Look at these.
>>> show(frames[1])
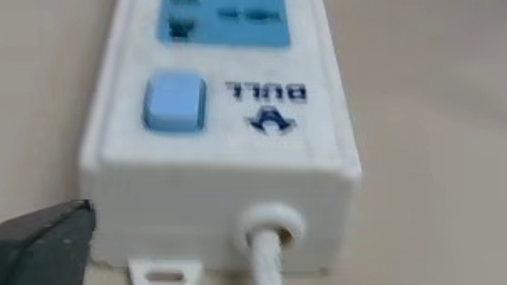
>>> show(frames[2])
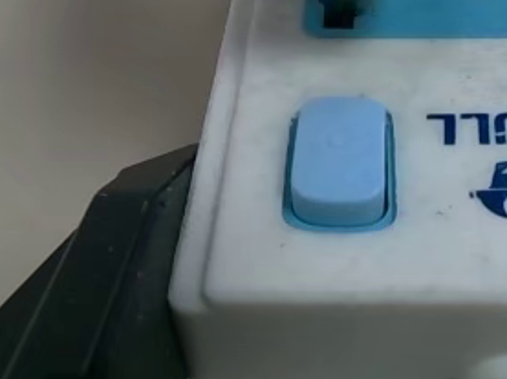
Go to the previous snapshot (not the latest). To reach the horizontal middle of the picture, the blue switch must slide right.
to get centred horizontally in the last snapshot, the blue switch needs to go left.
